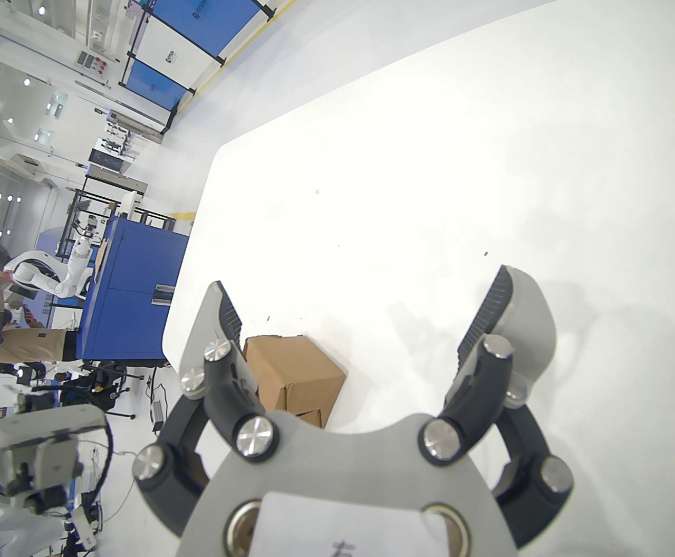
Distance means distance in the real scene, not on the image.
The vector from the spot at (521, 57) to the spot at (269, 190) has a length of 40.0 centimeters.
The spot at (269, 190) has a depth from the camera of 47.3 centimeters.
Between the spot at (595, 359) and the spot at (486, 103), the more distant from the lens is the spot at (486, 103).
